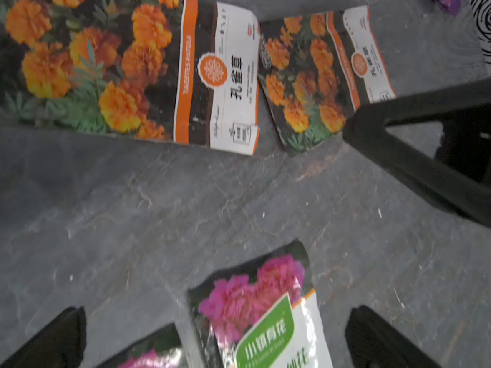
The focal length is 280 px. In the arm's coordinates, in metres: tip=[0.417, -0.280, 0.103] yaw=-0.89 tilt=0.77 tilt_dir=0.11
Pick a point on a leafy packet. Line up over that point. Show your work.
Leafy packet: pixel (255, 304)
Spot straight below the gripper: (145, 264)
Gap right in the image: about 0.080 m
Gap up in the image: about -0.033 m
Image right, in the arm's axes = (cos(yaw), sin(yaw)) = (cos(-0.89), sin(-0.89)) = (0.629, -0.777)
Image up, in the arm's axes = (-sin(yaw), cos(yaw)) = (0.777, 0.629)
Move = gap right * image right + gap up * image up = 0.080 * (0.629, -0.777) + (-0.033) * (0.777, 0.629) = (0.025, -0.083) m
Goal = tip + move = (0.417, -0.280) + (0.025, -0.083) = (0.442, -0.363) m
Length of the move = sqrt(0.025^2 + (-0.083)^2) = 0.087 m
Lined up before moving (within 0.02 m)? 0.087 >= 0.02, so no
